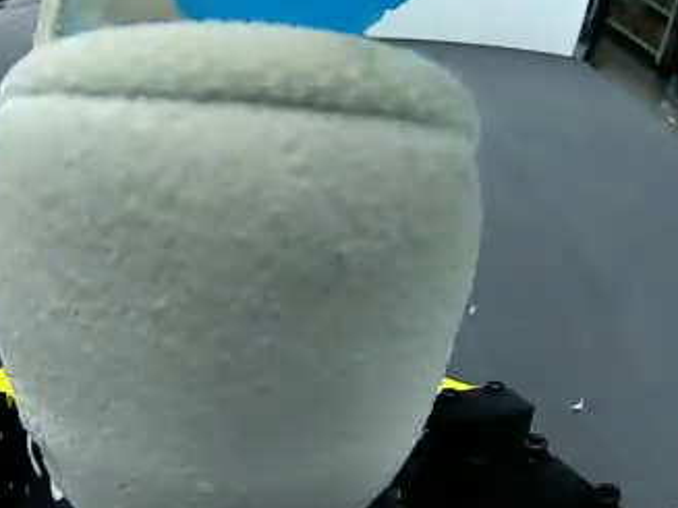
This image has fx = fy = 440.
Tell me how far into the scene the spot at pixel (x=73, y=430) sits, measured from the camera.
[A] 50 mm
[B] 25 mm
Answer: [A]
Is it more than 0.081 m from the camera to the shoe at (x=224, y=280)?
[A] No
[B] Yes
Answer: [A]
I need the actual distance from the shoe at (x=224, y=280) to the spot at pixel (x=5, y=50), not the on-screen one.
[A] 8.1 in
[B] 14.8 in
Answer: [B]
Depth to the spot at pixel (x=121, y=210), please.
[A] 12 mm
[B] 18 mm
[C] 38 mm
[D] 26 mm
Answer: [C]
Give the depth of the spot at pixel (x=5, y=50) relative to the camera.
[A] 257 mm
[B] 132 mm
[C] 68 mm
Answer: [A]
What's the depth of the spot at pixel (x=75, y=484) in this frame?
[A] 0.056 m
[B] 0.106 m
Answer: [A]
